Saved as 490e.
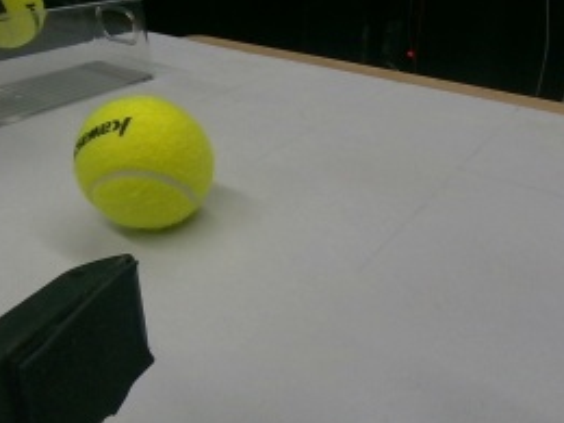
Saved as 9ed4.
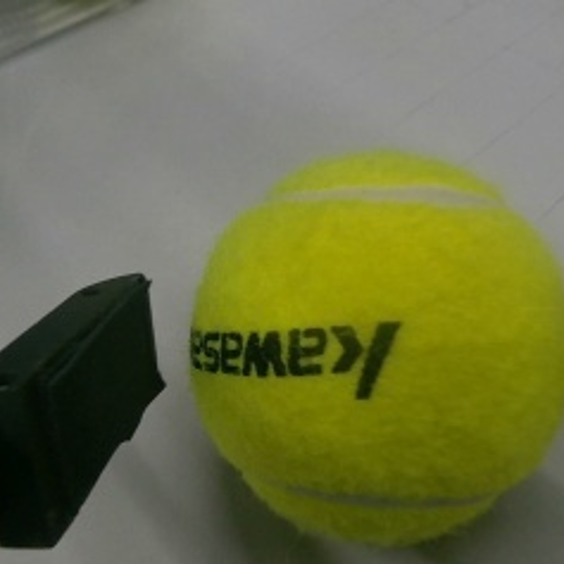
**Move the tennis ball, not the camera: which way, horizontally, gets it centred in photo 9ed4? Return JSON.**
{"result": "left"}

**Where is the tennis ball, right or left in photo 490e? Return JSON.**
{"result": "left"}

